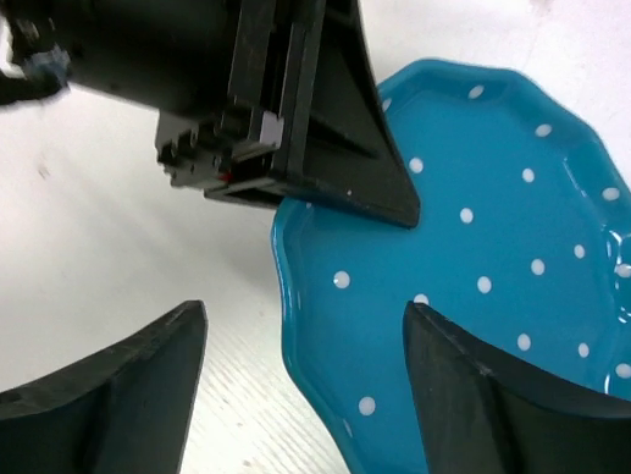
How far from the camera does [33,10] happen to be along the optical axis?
119 mm

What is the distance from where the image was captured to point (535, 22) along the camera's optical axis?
0.300m

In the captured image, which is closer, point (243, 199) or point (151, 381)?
point (151, 381)

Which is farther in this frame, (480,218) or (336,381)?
(480,218)

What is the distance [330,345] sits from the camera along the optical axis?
0.607 ft

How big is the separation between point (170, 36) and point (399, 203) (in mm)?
106

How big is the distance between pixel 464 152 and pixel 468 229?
3.7 centimetres

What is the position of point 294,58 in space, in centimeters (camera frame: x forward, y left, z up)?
(14.4, 0.6, 5.3)

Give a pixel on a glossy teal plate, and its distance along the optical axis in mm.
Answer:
(502, 284), 219 mm

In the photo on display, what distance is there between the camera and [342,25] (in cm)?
16.4

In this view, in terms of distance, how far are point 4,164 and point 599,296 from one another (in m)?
0.392

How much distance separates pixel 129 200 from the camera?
12.46 inches

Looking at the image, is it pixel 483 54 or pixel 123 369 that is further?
pixel 483 54

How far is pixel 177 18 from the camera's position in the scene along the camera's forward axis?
133 millimetres

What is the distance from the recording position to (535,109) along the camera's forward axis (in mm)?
239

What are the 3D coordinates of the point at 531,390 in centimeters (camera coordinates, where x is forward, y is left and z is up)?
(7.8, -3.5, -2.5)

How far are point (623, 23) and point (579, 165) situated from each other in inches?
4.50

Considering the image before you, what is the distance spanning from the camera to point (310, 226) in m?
0.189
